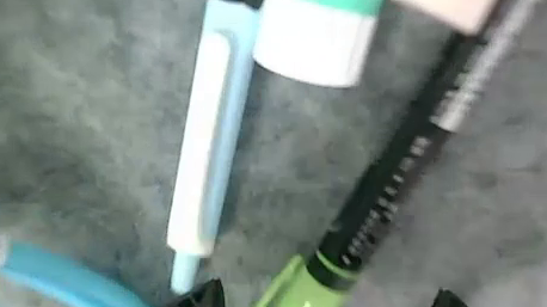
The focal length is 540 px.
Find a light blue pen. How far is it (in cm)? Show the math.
Position in the image: (209, 157)
Edges: (189, 103), (243, 113)
Size in the image = √((243 - 189)² + (113 - 103)²) = 55 px
Actual size ≈ 1.1 cm
Depth = focal length · actual size / size in the image = 540 · 1.1 / 55 = 10.8 cm
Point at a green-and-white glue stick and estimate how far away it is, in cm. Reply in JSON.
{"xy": [327, 0], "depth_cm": 8.8}
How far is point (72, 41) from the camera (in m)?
0.11
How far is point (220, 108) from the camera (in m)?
0.10
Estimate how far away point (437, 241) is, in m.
0.12
